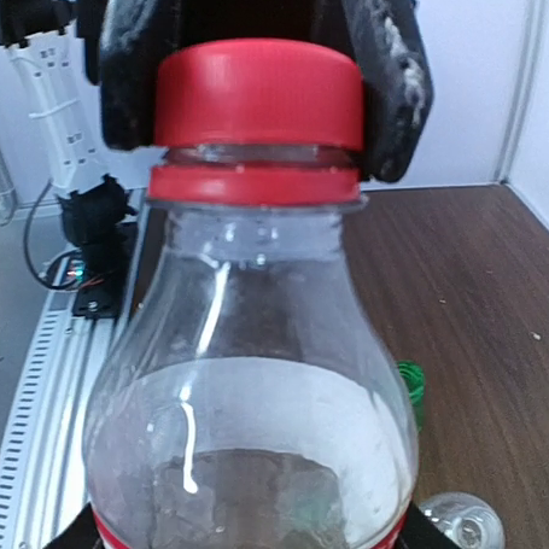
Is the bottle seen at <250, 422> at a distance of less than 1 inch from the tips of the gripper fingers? No.
